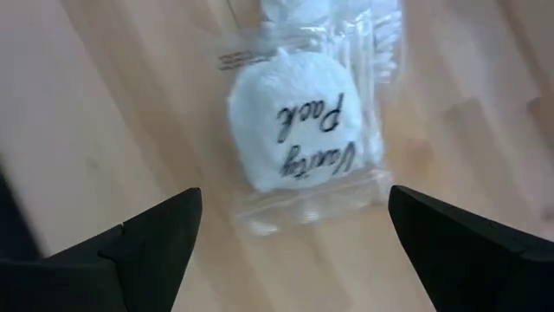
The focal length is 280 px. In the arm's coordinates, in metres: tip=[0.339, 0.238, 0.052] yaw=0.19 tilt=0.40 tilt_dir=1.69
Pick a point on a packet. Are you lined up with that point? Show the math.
Packet: at (303, 122)
Where the gripper would land: (291, 191)
Error right in the image ≈ 0.003 m
Error up in the image ≈ 0.037 m
Image right, in the arm's axes = (cos(yaw), sin(yaw)) = (cos(0.19), sin(0.19)) = (0.982, 0.189)
Image up, in the arm's axes = (-sin(yaw), cos(yaw)) = (-0.189, 0.982)
Move = error right * image right + error up * image up = 0.003 * (0.982, 0.189) + 0.037 * (-0.189, 0.982) = (-0.004, 0.037) m
New position = tip + move = (0.339, 0.238) + (-0.004, 0.037) = (0.335, 0.275) m
Distance to move = sqrt((-0.004)^2 + 0.037^2) = 0.037 m
Lined up (within 0.02 m)? 0.037 >= 0.02, so no
